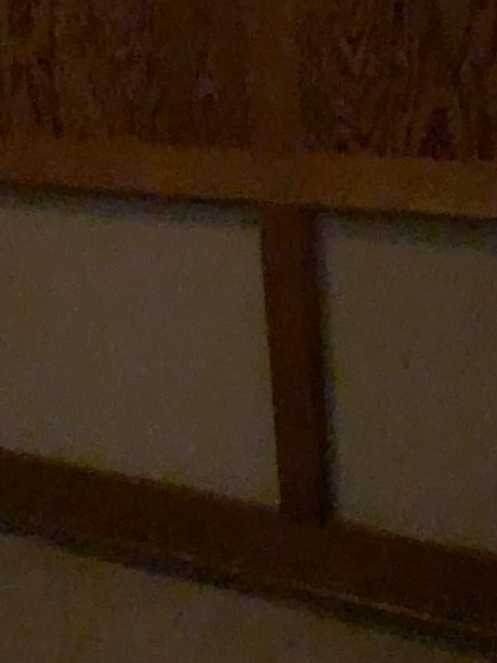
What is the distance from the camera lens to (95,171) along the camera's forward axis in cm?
269

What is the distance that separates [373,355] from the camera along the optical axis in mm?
2456

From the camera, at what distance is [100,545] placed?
9.76 ft

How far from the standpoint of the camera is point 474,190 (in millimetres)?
2205

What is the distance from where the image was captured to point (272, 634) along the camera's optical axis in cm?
258

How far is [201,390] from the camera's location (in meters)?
2.73

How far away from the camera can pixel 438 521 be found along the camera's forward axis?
97.6 inches

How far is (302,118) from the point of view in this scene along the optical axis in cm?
236

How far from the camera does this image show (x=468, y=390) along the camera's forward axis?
2.36 m

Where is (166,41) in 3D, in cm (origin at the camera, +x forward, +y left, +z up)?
(247, 16, 55)

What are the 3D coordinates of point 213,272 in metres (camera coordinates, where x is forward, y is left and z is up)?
(2.62, 0.07, 0.12)

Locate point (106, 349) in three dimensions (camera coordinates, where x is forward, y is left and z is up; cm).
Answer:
(285, 32, -4)
